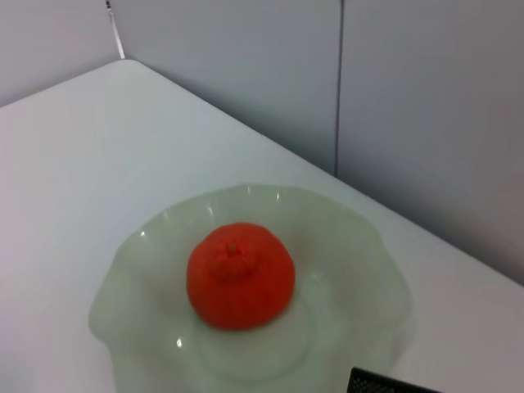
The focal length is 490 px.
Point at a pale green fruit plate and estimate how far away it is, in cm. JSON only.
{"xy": [352, 246], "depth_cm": 41.3}
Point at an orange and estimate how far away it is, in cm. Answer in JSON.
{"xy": [240, 274], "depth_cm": 34.2}
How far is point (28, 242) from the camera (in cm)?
46.3
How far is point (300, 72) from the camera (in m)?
0.490
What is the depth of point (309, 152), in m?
0.545
